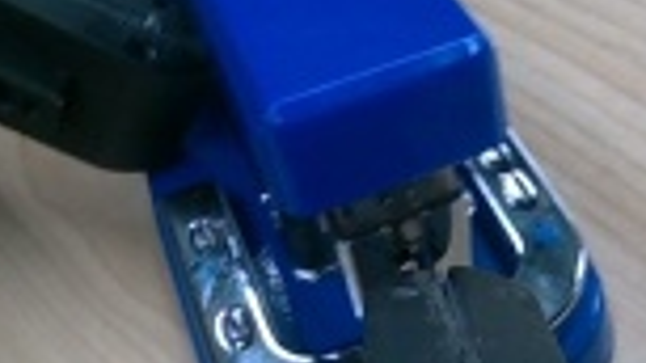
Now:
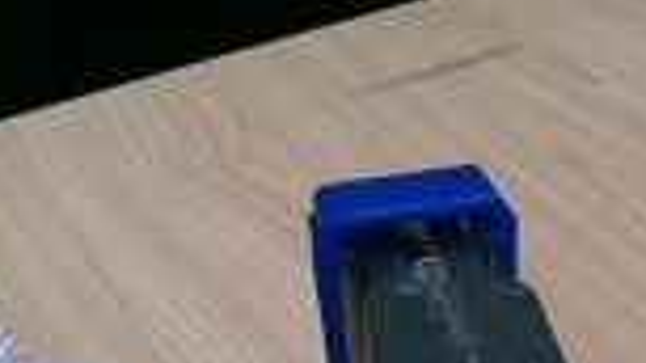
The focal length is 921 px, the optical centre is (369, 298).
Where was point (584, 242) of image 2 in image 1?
out of view
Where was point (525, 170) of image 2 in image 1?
out of view
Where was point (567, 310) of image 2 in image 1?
out of view
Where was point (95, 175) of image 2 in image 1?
out of view
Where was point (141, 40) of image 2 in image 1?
out of view
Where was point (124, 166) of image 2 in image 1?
out of view
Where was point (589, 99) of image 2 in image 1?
out of view
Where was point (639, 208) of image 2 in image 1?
out of view
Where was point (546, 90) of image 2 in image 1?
out of view
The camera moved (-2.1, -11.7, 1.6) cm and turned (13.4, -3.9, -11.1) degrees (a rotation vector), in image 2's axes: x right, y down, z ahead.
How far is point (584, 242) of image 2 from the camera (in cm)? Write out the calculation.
In image 1: out of view, so can't triangulate
Depth by eye ≈ 32.2 cm
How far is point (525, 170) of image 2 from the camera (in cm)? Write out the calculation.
In image 1: out of view, so can't triangulate
Depth by eye ≈ 35.8 cm
